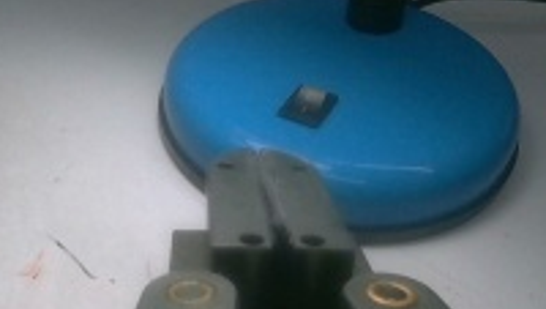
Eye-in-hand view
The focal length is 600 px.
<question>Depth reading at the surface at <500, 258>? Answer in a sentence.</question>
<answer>The surface at <500, 258> has a depth from the camera of 20.3 centimetres.</answer>
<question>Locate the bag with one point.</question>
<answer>I don't see any bag in this image.</answer>
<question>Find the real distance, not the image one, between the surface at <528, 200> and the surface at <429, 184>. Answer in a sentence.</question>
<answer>A string stretched from the surface at <528, 200> to the surface at <429, 184> would measure 5.0 centimetres.</answer>
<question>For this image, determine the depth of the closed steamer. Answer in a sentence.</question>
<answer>I can't see the closed steamer here.</answer>
